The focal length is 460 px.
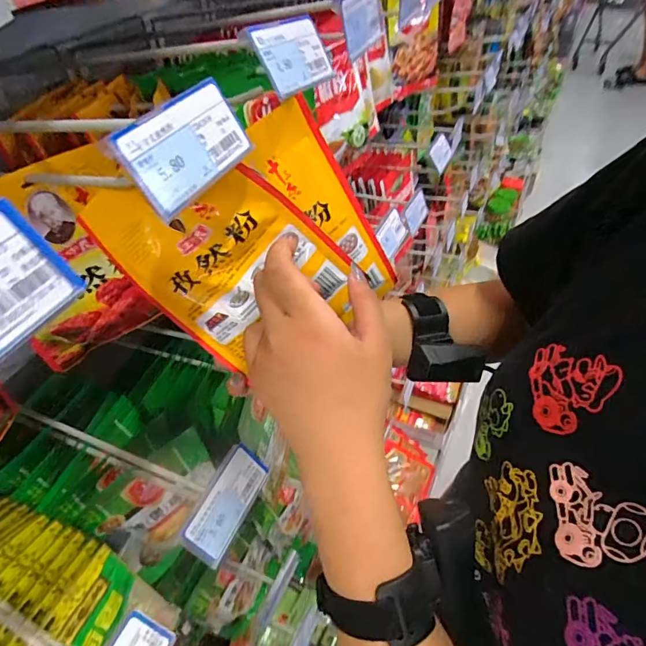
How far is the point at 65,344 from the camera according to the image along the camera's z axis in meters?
0.374

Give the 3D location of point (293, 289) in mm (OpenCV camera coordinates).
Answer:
(-16, -19, 254)

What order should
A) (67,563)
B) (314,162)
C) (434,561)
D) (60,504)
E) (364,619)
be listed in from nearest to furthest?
(364,619) < (434,561) < (314,162) < (67,563) < (60,504)

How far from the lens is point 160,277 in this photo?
29.4cm

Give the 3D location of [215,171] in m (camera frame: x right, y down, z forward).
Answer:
(-0.055, -0.078, 0.235)

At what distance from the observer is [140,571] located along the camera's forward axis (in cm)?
49.7

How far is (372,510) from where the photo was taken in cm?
25.2

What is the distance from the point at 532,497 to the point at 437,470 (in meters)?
1.136

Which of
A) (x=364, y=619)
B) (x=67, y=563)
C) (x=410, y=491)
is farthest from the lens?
(x=410, y=491)

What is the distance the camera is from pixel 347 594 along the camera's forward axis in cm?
25.1

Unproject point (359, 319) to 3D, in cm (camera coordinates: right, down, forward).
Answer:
(2.2, -0.2, 27.5)

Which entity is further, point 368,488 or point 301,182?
point 301,182

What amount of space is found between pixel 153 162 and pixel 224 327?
0.132 meters

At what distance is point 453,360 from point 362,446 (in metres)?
0.160

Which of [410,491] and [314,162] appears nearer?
[314,162]

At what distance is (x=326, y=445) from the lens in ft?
0.821

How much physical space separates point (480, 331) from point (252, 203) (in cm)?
25.9

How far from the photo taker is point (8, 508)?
0.418m

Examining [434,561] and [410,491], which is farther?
[410,491]

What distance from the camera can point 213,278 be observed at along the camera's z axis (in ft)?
0.965

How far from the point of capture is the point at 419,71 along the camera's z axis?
0.829 meters

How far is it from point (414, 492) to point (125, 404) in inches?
37.71

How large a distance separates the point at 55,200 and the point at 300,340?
0.674 feet
